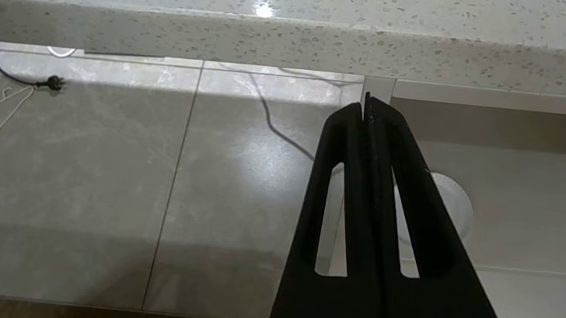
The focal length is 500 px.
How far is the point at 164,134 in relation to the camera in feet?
4.12

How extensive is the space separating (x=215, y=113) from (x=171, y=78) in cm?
16.1

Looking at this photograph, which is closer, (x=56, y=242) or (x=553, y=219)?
(x=553, y=219)

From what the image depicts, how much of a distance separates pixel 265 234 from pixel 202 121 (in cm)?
32.8

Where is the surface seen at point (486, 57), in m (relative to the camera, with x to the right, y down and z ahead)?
(0.107, -0.053, 0.254)

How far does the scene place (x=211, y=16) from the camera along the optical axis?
261 millimetres

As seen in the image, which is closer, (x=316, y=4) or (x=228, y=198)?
(x=316, y=4)

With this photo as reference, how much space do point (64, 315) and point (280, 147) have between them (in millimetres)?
586

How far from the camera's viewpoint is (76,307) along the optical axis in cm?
106.8

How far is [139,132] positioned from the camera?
1.26 m

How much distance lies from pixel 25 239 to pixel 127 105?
385 mm

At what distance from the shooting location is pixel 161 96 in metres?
1.29

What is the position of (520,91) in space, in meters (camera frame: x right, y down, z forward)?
(0.136, -0.038, 0.273)

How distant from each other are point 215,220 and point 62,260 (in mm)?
333

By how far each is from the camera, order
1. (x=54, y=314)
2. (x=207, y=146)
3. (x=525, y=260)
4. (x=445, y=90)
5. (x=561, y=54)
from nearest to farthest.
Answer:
(x=561, y=54)
(x=445, y=90)
(x=525, y=260)
(x=54, y=314)
(x=207, y=146)

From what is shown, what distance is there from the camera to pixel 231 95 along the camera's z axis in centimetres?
129.0

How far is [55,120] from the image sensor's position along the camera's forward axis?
1294mm

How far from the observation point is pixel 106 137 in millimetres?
1267

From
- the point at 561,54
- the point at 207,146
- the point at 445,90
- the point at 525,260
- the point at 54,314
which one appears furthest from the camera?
the point at 207,146

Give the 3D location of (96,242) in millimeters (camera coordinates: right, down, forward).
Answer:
(-412, 184, 1137)

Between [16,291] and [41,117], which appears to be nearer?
[16,291]

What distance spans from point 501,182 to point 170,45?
1.487 feet

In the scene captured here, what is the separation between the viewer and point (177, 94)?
1.29 meters
